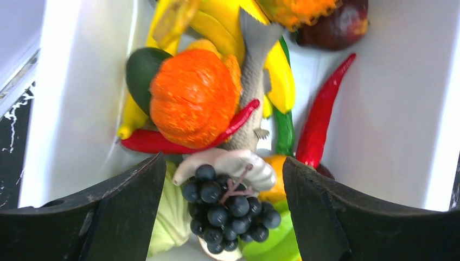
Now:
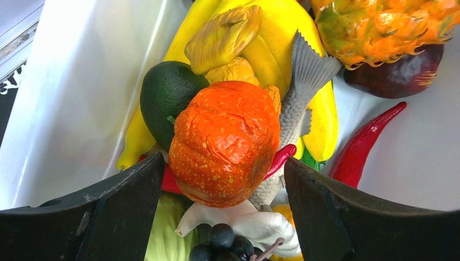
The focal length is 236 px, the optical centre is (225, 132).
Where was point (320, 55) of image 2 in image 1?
[264, 23]
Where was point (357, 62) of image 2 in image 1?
[295, 23]
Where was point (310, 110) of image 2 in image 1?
[267, 70]
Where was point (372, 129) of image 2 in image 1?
[334, 82]
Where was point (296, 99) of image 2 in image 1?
[252, 62]
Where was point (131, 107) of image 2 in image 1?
[123, 93]
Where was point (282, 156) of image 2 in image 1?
[249, 109]
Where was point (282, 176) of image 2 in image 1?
[255, 130]
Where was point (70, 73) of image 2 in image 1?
[69, 55]
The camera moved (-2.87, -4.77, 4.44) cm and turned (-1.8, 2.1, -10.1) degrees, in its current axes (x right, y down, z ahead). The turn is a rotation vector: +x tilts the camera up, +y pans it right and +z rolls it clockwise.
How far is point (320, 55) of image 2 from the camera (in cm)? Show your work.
Match in image 1: (264, 23)
Lens distortion: small
Corrected for the turn = (264, 23) rotated by (1.8, -2.1, 10.1) degrees = (275, 23)
Parallax in x = 275 - 320 = -45 px
Pixels from centre = 275 - 225 = 50 px
Depth = (focal length * move right - pixels from centre * move ahead) / parallax = (236 * (-2.87) - 50 * 4.44) / (-45) = (-677.32 - 222) / (-45) = -899.32 / (-45) = 20.0 cm
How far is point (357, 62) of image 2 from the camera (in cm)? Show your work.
Match in image 1: (295, 23)
Lens distortion: small
Corrected for the turn = (295, 23) rotated by (1.8, -2.1, 10.1) degrees = (305, 29)
Parallax in x = 305 - 357 = -52 px
Pixels from centre = 305 - 225 = 80 px
Depth = (focal length * move right - pixels from centre * move ahead) / parallax = (236 * (-2.87) - 80 * 4.44) / (-52) = (-677.32 - 355.2) / (-52) = -1032.52 / (-52) = 19.9 cm
